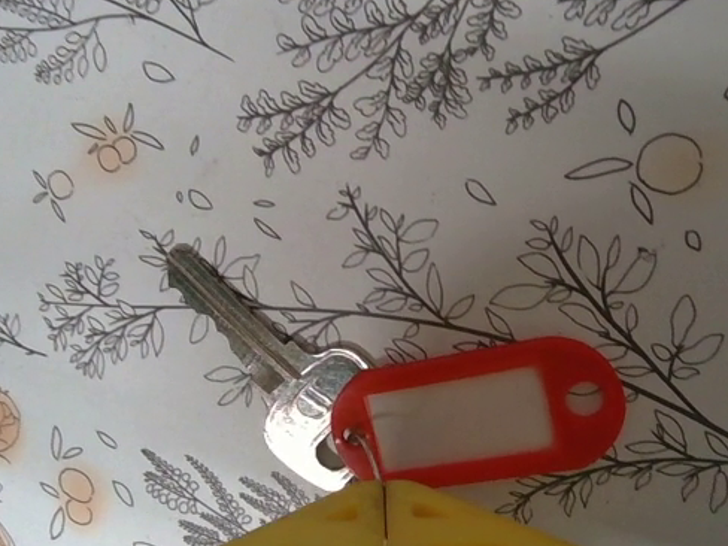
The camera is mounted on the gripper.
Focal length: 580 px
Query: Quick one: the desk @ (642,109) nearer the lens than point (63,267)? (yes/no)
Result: Yes
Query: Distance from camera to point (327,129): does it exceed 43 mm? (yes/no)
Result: Yes
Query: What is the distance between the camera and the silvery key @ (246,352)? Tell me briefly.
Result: The depth is 109 mm.
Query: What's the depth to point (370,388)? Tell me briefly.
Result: 101 mm or so.
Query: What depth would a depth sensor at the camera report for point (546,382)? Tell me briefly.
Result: It's 92 mm away.
